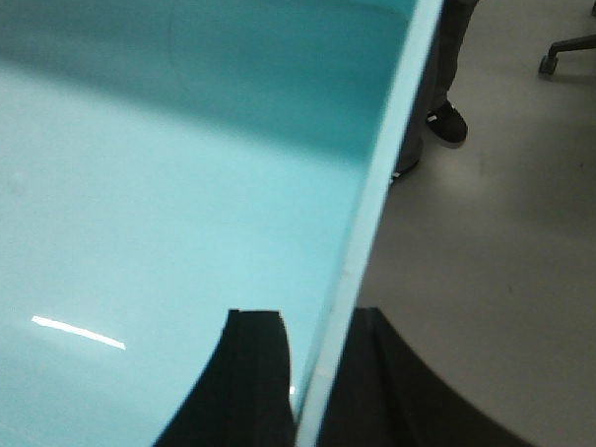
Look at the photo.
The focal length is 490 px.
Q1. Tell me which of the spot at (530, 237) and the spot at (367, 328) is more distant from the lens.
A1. spot at (530, 237)

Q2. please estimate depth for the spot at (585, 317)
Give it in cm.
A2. 125.1

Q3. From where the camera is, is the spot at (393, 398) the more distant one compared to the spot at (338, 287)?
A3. No.

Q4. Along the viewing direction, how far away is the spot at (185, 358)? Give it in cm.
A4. 21.2

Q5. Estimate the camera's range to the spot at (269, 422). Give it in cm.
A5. 7.8

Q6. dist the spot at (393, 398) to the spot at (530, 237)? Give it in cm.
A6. 142.6

